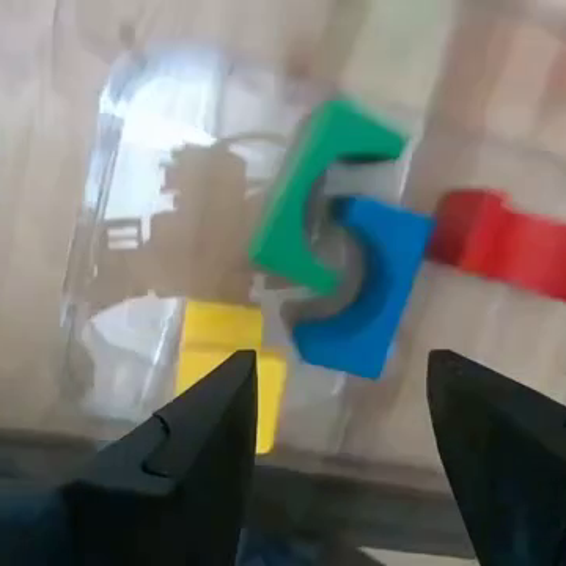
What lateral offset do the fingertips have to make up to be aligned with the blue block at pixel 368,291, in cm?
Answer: 1.9 centimeters right.
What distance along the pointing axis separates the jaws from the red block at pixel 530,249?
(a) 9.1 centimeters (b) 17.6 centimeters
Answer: a
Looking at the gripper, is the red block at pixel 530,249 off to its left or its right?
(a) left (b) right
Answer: b
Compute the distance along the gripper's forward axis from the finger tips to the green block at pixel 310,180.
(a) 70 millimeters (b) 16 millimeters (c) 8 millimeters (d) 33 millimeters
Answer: a
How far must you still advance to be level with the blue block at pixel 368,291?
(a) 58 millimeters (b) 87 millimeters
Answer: b
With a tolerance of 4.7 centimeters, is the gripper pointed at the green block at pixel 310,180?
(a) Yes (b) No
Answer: a
